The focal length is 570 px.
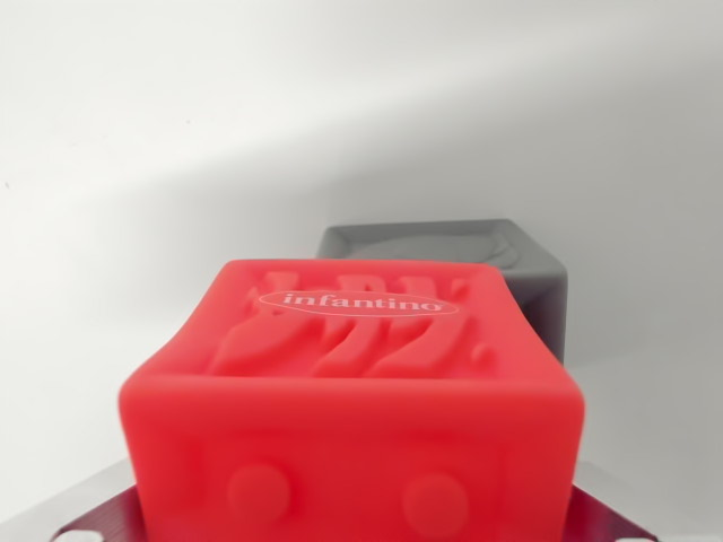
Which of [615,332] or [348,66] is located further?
[615,332]

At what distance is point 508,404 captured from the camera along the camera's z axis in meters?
0.07

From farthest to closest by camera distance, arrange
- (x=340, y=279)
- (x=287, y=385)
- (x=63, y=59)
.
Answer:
(x=63, y=59) → (x=340, y=279) → (x=287, y=385)

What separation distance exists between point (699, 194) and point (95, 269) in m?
0.18

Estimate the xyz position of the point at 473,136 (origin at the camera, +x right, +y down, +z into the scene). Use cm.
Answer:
(2.9, -3.8, 15.9)

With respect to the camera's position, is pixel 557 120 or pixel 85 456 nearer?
pixel 557 120

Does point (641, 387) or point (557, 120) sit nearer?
point (557, 120)

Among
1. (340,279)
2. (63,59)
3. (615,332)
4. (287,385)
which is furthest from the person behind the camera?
(615,332)

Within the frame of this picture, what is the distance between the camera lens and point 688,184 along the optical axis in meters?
0.16

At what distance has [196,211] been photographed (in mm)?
166

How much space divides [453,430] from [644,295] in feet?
0.42

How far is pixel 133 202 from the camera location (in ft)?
0.54

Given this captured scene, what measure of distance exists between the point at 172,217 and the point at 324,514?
0.383 ft

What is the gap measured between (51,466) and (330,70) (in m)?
0.16

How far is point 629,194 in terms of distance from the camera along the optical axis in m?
0.16

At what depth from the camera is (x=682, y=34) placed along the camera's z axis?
0.498 feet

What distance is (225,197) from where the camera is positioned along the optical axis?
165mm

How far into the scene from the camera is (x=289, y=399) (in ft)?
0.22

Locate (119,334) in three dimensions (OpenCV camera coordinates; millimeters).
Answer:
(-77, 19, 177)

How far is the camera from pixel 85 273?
0.17 m

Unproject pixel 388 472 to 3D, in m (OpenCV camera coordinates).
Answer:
(0.002, 0.025, 0.071)

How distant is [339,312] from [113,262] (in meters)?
0.11
